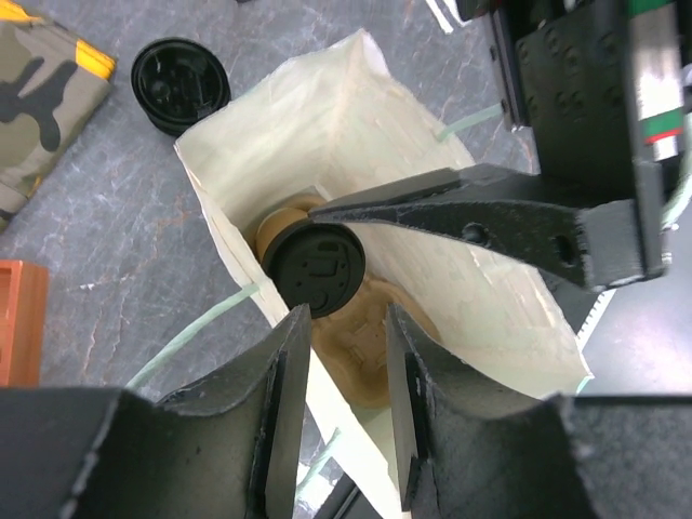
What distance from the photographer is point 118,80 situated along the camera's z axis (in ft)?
1.494

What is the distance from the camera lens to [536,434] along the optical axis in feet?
0.116

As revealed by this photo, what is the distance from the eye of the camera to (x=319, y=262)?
328mm

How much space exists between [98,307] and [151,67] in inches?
9.51

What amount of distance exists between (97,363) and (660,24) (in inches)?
18.40

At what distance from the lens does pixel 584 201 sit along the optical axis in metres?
0.097

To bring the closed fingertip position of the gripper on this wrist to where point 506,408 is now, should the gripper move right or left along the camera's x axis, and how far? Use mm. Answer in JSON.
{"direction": "right", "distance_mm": 25}

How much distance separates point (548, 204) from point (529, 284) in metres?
0.130

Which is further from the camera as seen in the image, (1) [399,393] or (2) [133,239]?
(2) [133,239]

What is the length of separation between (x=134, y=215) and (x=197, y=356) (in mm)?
159

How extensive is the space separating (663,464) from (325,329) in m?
0.382

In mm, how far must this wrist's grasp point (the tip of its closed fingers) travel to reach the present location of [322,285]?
187

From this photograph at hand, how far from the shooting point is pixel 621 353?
20.27 inches

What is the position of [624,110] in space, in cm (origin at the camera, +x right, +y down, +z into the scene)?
(5.6, -3.1, 8.6)

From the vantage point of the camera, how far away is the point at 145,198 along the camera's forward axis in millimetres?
440

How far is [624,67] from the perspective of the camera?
0.082m

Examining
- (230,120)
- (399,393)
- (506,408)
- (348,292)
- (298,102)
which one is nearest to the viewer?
(506,408)

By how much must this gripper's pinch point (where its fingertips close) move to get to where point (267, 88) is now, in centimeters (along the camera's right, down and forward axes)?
(-4.0, -10.4, 5.9)

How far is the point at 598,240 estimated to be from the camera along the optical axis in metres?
0.093

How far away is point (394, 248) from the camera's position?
1.189ft

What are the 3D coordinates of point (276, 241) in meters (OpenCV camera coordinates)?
(-0.058, -0.015, 0.326)

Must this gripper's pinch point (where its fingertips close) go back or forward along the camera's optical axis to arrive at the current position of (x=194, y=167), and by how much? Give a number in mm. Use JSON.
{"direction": "forward", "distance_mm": 66}

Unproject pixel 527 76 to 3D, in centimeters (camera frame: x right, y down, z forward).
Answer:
(5.1, -5.4, 12.3)

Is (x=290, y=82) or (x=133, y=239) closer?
(x=290, y=82)

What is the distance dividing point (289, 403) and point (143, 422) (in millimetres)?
62

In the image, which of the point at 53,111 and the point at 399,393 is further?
the point at 53,111

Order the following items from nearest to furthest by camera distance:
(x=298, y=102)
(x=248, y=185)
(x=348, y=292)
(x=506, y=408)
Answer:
(x=506, y=408) → (x=298, y=102) → (x=248, y=185) → (x=348, y=292)
